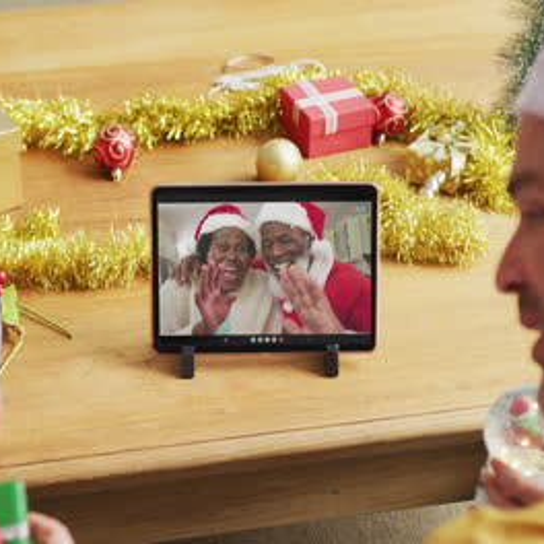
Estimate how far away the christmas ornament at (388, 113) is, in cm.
145.3
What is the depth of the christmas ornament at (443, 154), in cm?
135.2
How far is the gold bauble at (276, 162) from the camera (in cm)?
135.3
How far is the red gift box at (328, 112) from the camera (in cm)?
143.4
